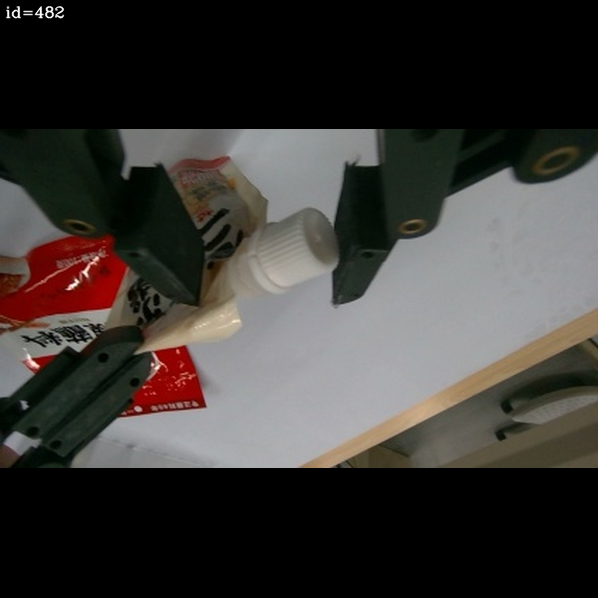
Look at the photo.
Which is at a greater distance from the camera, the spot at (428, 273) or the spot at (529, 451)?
spot at (529, 451)

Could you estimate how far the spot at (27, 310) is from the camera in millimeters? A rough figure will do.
244

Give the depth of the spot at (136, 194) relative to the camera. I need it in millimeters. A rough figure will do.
71

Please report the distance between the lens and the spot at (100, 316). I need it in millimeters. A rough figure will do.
263

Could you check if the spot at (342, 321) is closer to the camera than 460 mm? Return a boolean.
true

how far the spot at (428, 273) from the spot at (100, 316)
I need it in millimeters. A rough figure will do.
291

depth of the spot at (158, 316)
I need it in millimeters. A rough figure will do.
115

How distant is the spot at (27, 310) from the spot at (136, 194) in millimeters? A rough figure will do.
252

